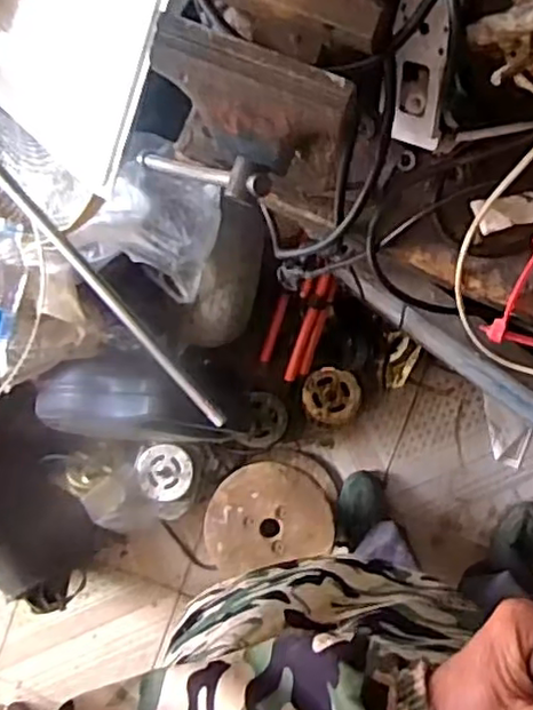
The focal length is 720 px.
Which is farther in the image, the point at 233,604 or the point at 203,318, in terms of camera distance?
the point at 203,318

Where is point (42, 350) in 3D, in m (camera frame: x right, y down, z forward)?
(-0.315, -0.004, 1.095)

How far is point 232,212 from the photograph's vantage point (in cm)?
99.9

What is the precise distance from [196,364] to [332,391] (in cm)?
25.2

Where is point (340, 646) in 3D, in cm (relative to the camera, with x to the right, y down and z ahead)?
(4.1, 15.7, 38.0)

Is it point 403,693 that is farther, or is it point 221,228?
point 221,228

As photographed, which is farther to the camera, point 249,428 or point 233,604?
point 249,428

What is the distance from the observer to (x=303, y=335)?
3.853 ft

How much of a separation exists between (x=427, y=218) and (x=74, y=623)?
125.5 centimetres

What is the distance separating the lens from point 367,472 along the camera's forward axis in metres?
1.393

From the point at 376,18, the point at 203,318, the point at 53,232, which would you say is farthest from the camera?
the point at 203,318

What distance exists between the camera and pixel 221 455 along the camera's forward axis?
142.0cm

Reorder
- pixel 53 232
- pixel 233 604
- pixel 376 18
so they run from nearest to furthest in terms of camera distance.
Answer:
pixel 376 18, pixel 233 604, pixel 53 232

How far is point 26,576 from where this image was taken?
1.317 m

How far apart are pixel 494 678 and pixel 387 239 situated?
1.158ft

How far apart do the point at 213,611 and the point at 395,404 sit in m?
0.711

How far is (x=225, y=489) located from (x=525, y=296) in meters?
0.824

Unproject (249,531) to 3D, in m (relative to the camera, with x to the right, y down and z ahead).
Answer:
(-0.023, 0.313, 1.279)

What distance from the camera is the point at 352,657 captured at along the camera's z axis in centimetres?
36.6

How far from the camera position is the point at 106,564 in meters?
1.502

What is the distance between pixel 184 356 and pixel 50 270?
14.48 inches

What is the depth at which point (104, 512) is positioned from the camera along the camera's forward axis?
1.377 m

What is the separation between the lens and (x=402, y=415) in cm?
139.6
